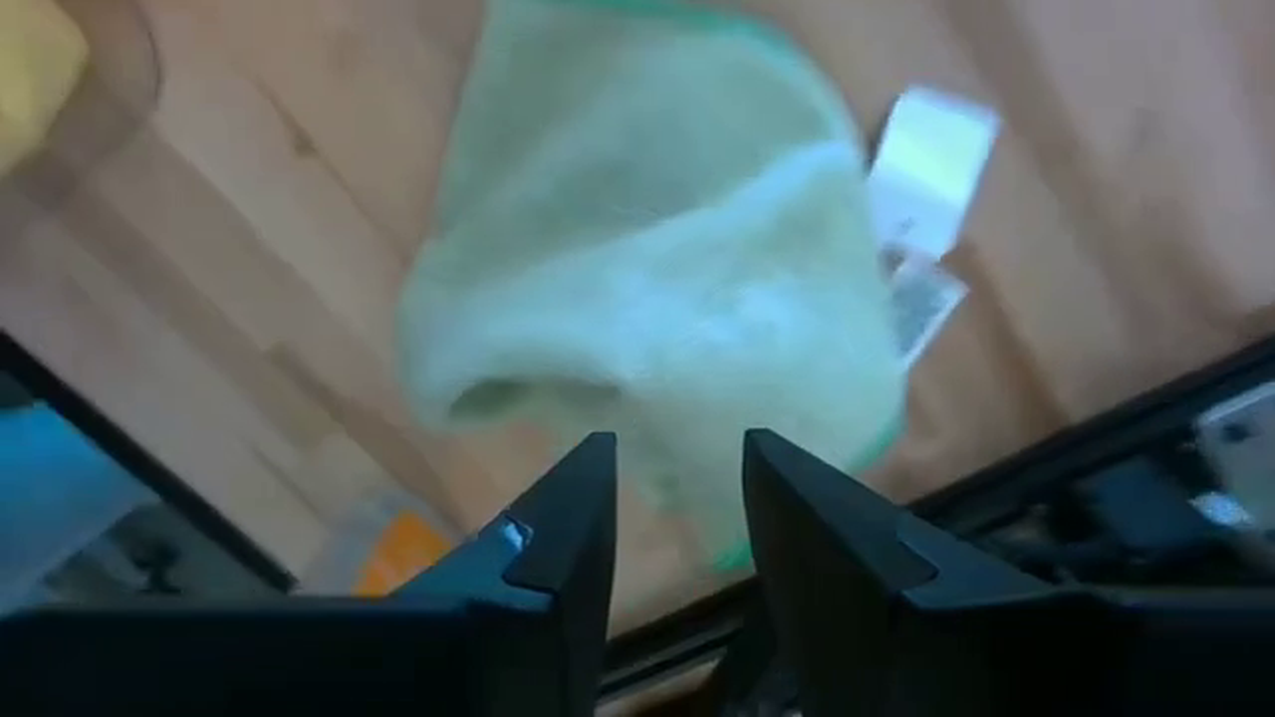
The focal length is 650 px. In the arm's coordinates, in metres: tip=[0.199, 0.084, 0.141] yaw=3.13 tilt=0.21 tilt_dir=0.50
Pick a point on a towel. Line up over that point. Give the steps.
Towel: at (658, 279)
Where the gripper would land: (724, 316)
Error right in the picture ≈ -0.018 m
Error up in the picture ≈ 0.008 m
Picture right, in the arm's axes = (cos(yaw), sin(yaw)) = (cos(3.13), sin(3.13)) = (-1.000, 0.012)
Picture up, in the arm's axes = (-sin(yaw), cos(yaw)) = (-0.012, -1.000)
Move = error right × picture right + error up × picture up = -0.018 × (-1.000, 0.012) + 0.008 × (-0.012, -1.000) = (0.018, -0.008) m
Goal = tip + move = (0.199, 0.084) + (0.018, -0.008) = (0.217, 0.076) m
Length of the move = √(0.018² + (-0.008)²) = 0.01970 m
Lined up already (within 0.02 m)? 0.01970 < 0.02, so yes
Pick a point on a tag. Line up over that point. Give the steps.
Tag: at (921, 170)
Where the gripper would land: (724, 316)
Error right in the picture ≈ 0.061 m
Error up in the picture ≈ 0.024 m
Picture right, in the arm's axes = (cos(yaw), sin(yaw)) = (cos(3.13), sin(3.13)) = (-1.000, 0.012)
Picture up, in the arm's axes = (-sin(yaw), cos(yaw)) = (-0.012, -1.000)
Move = error right × picture right + error up × picture up = 0.061 × (-1.000, 0.012) + 0.024 × (-0.012, -1.000) = (-0.061, -0.023) m
Goal = tip + move = (0.199, 0.084) + (-0.061, -0.023) = (0.138, 0.061) m
Length of the move = √((-0.061)² + (-0.023)²) = 0.065 m
Lined up already (within 0.02 m)? 0.065 ≥ 0.02, so no
